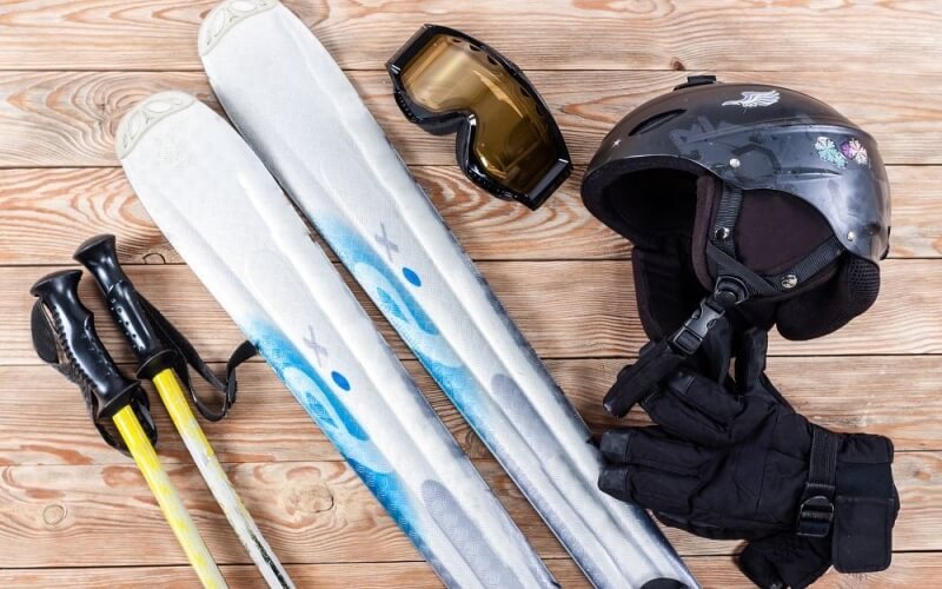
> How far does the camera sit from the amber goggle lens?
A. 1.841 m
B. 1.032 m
B
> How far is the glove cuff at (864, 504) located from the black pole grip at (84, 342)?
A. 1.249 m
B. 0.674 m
B
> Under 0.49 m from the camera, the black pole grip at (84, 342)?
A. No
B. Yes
A
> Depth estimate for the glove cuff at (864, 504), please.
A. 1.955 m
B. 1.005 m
B
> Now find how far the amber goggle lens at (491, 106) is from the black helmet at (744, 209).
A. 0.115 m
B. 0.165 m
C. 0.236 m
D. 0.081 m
C
